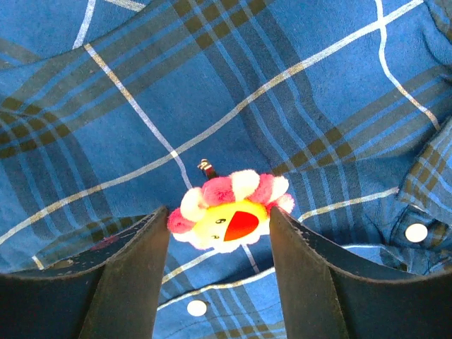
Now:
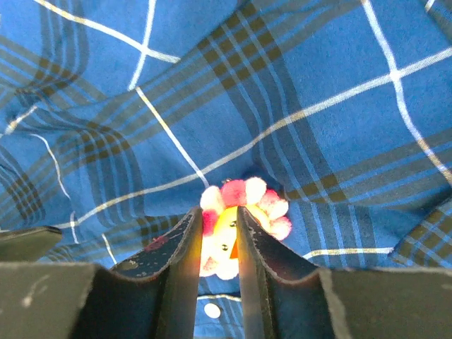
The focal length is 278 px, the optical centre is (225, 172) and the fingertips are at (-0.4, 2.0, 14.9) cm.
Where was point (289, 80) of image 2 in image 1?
[280, 33]
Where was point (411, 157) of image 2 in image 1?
[397, 103]
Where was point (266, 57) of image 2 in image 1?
[248, 9]
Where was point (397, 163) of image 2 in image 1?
[388, 109]
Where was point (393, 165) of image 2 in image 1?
[385, 111]
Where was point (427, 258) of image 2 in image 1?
[420, 193]
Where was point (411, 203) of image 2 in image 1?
[406, 145]
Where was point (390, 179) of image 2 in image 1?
[387, 124]
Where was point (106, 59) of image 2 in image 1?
[30, 3]
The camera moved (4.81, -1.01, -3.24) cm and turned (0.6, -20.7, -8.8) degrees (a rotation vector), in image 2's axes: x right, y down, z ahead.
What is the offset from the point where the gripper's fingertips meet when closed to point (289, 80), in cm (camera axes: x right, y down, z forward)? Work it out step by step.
Match in image 1: (280, 33)
Lens distortion: small
With the camera's turn undone = (280, 33) rotated by (-0.6, 20.7, 8.8) degrees = (423, 33)
Disparity in x = 423 - 289 = 134 px
Pixels from centre = 423 - 225 = 198 px
Depth = (focal length * move right - pixels from centre * move ahead) / disparity = (278 * 4.81 - 198 * (-3.24)) / 134 = (1337.18 - (-641.52)) / 134 = 1978.7 / 134 = 14.8 cm
Right of the camera = (x - centre x) * depth / focal length = (289 - 225) * 14.8 / 278 = 3.4 cm
Down from the camera = (y - centre y) * depth / focal length = (80 - 172) * 14.8 / 278 = -4.9 cm
Offset = (right, down, depth) - fingertips = (3.4, -4.9, 14.8) - (-0.4, 2.0, 14.9) = (3.8, -6.9, -0.1) cm
Would the fingertips close on that exact spot? no
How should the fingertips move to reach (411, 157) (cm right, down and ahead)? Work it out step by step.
Match in image 1: (397, 103)
Lens distortion: small
With the camera's turn undone = (397, 103) rotated by (-0.6, 20.7, 8.8) degrees = (600, 127)
Disparity in x = 600 - 411 = 189 px
Pixels from centre = 600 - 225 = 375 px
Depth = (focal length * move right - pixels from centre * move ahead) / disparity = (278 * 4.81 - 375 * (-3.24)) / 189 = (1337.18 - (-1215)) / 189 = 2552.18 / 189 = 13.5 cm
Right of the camera = (x - centre x) * depth / focal length = (411 - 225) * 13.5 / 278 = 9.0 cm
Down from the camera = (y - centre y) * depth / focal length = (157 - 172) * 13.5 / 278 = -0.7 cm
Offset = (right, down, depth) - fingertips = (9.0, -0.7, 13.5) - (-0.4, 2.0, 14.9) = (9.4, -2.7, -1.4) cm
Would the fingertips close on that exact spot? no
